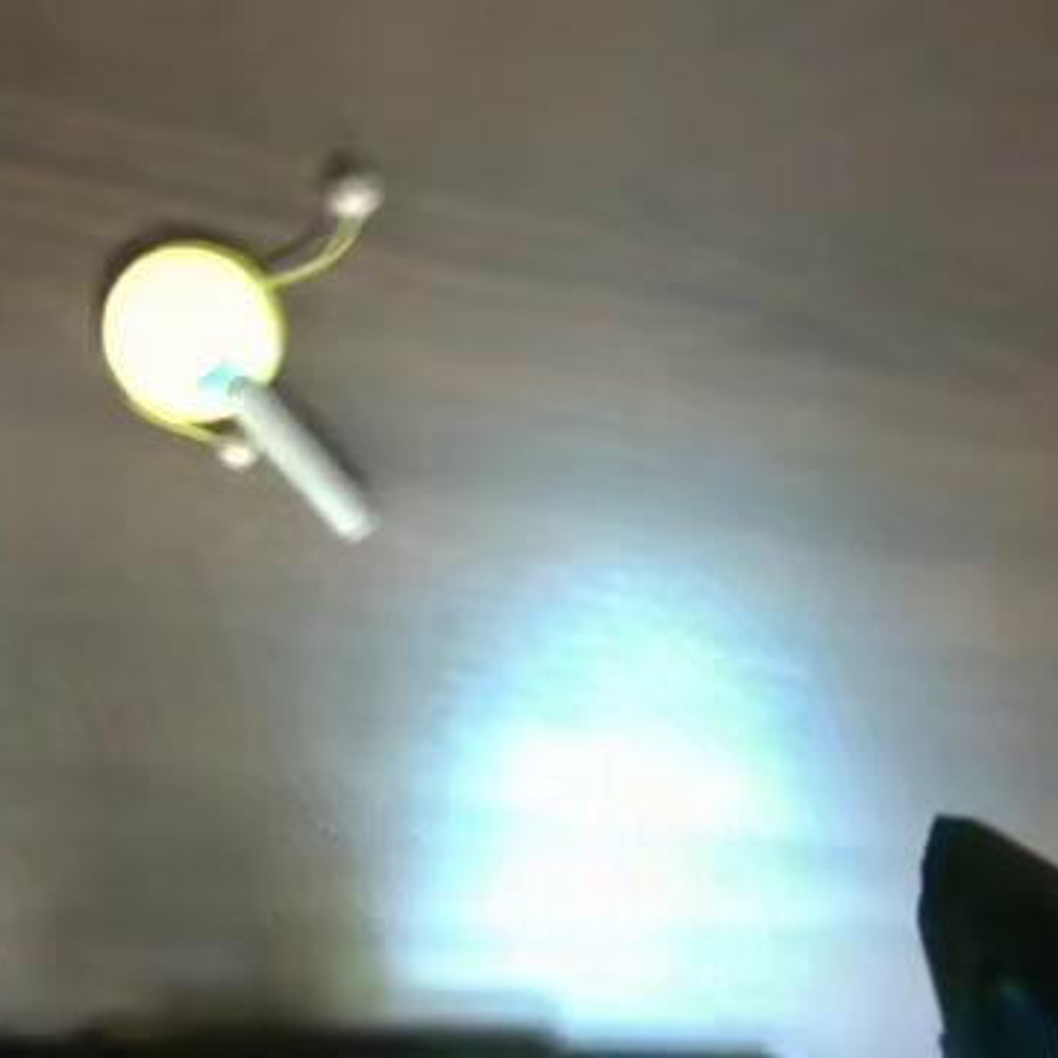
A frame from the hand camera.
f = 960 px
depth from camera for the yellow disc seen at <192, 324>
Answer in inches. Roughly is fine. Close to 11 inches.
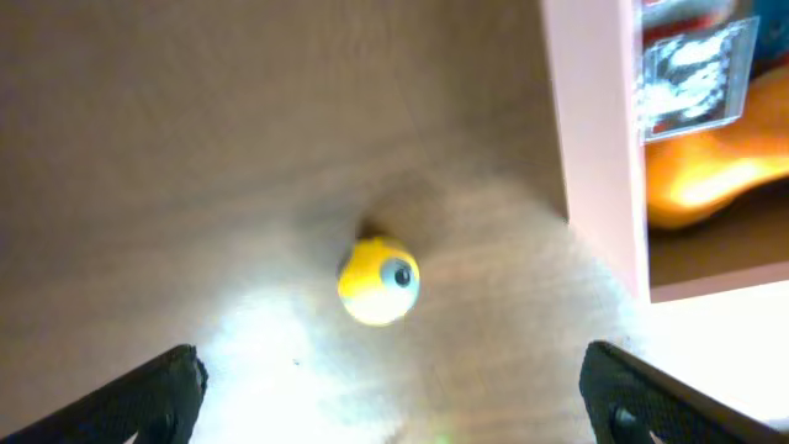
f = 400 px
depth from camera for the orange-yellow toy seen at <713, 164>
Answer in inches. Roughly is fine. Close to 8 inches.
